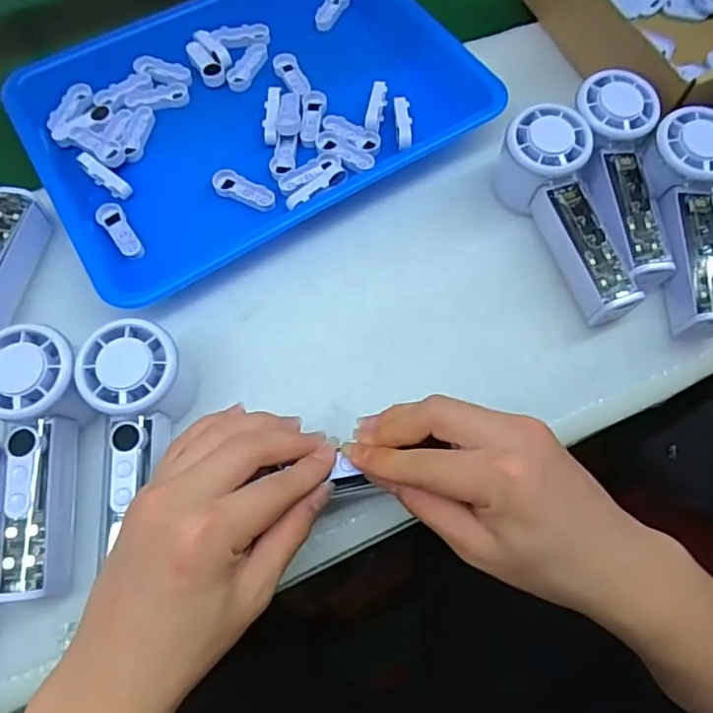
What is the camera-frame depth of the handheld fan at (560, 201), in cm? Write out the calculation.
Opposite edges: (525, 109), (595, 326)
Real span across the line of sight ≈ 15.9 cm
Span in pixels = √((595 - 525)² + (326 - 109)²) = 228 px
Focal length ≈ 560 px
Depth = focal length · real span / span in pixels = 560 · 15.9 / 228 = 39.1 cm
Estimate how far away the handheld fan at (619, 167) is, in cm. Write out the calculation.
Opposite edges: (626, 71), (645, 292)
Real span across the line of sight ≈ 15.8 cm
Span in pixels = √((645 - 626)² + (292 - 71)²) = 222 px
Depth = focal length · real span / span in pixels = 560 · 15.8 / 222 = 39.9 cm
